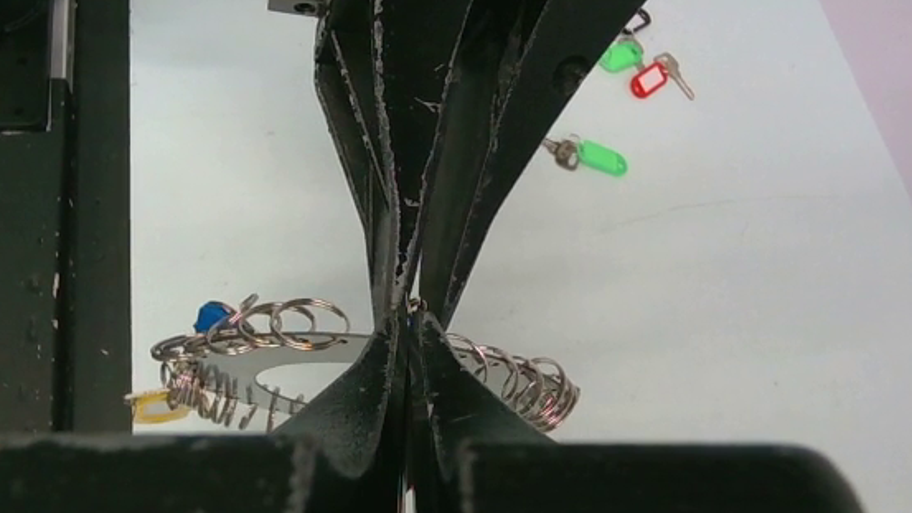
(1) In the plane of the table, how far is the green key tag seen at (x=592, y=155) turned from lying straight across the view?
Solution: About 13 degrees
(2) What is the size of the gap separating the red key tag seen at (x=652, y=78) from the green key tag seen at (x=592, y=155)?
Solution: About 7.4 cm
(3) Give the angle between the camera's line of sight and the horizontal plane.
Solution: About 62 degrees
